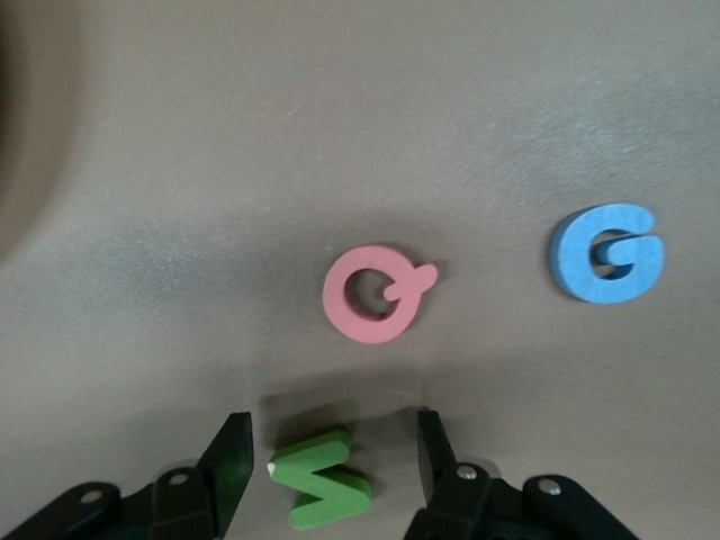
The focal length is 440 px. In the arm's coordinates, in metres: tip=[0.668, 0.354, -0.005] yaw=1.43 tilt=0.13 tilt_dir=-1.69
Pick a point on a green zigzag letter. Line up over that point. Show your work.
Green zigzag letter: at (335, 494)
Spot straight below the gripper: (334, 430)
Offset right in the picture ≈ 0.003 m
Offset up in the picture ≈ -0.020 m
Picture right, in the arm's axes = (cos(yaw), sin(yaw)) = (cos(1.43), sin(1.43)) = (0.140, 0.990)
Picture up, in the arm's axes = (-sin(yaw), cos(yaw)) = (-0.990, 0.140)
Move = offset right · picture right + offset up · picture up = 0.003 · (0.140, 0.990) + (-0.020) · (-0.990, 0.140) = (0.020, 0.000) m
New position = tip + move = (0.668, 0.354) + (0.020, 0.000) = (0.688, 0.354) m
Distance to move = √(0.020² + 0.000²) = 0.02000 m
Lined up before moving (within 0.02 m)? 0.02000 ≥ 0.02, so no
